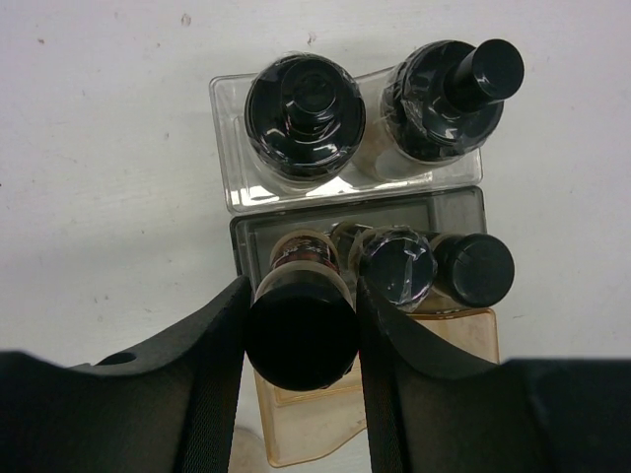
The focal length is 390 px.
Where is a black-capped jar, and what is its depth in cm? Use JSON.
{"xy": [306, 110], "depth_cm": 14.7}
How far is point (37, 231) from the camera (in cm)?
26.9
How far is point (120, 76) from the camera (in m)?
0.269
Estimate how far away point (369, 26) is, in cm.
28.9
